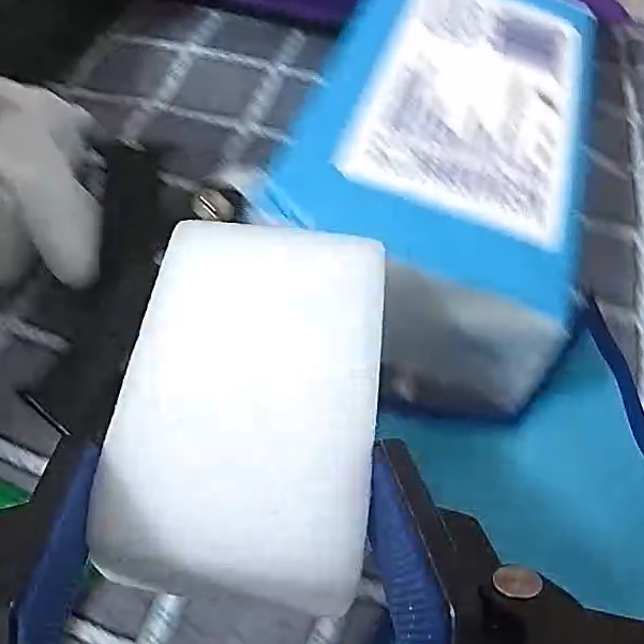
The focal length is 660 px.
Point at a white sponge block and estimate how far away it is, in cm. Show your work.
Location: (239, 444)
Edges: (121, 393), (373, 432)
Size in pixels = sqrt((373 - 121)^2 + (432 - 393)^2) = 255 px
Physical size ≈ 4.6 cm
Depth = focal length * physical size / size in pixels = 660 * 4.6 / 255 = 11.9 cm
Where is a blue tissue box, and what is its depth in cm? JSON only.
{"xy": [442, 138], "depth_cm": 17.9}
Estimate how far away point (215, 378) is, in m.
0.12
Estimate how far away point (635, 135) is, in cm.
25.7
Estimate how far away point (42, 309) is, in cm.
21.6
